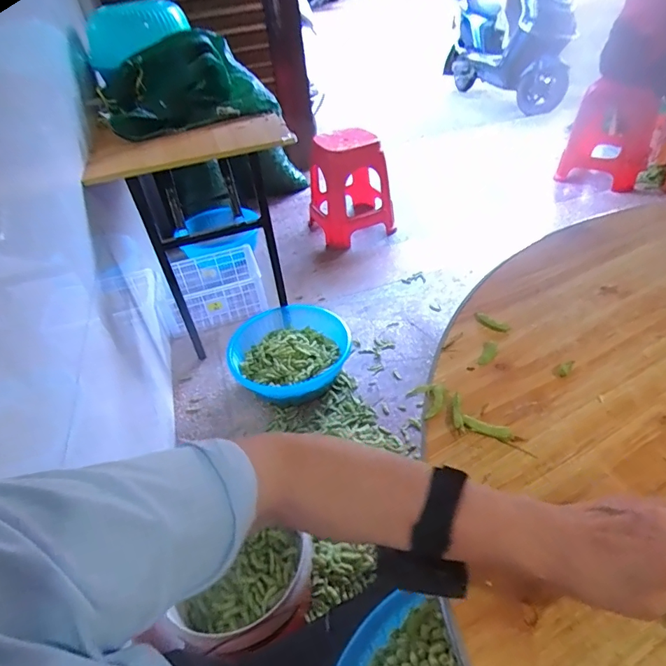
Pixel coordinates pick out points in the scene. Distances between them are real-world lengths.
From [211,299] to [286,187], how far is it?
3.418 ft

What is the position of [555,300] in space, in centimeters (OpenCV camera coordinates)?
(32.4, -4.7, 65.9)

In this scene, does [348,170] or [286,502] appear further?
[348,170]

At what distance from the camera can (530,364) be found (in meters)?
0.561

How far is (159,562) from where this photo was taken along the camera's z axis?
248 mm

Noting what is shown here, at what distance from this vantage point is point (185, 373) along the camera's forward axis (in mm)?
1703

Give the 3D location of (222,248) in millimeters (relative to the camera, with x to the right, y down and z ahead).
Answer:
(-505, -384, 2061)

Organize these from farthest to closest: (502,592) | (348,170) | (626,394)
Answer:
1. (348,170)
2. (626,394)
3. (502,592)

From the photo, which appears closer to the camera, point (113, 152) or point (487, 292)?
point (487, 292)

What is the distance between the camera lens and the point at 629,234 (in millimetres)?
757

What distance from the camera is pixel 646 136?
228.8cm

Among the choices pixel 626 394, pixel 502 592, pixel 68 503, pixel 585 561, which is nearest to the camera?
pixel 68 503

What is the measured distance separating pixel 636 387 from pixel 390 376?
43.45 inches

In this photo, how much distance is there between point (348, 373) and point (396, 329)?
1.016 ft

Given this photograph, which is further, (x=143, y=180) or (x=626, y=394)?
(x=143, y=180)

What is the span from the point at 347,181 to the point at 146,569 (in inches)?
87.73

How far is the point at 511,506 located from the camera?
0.325 metres

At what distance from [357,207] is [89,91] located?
4.368 ft

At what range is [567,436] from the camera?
0.478 m

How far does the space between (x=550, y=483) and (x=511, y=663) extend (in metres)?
0.167

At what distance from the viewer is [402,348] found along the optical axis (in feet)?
5.611

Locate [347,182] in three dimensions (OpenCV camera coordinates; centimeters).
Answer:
(7.3, -76.1, 229.5)

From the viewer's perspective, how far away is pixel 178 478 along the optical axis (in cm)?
28.1
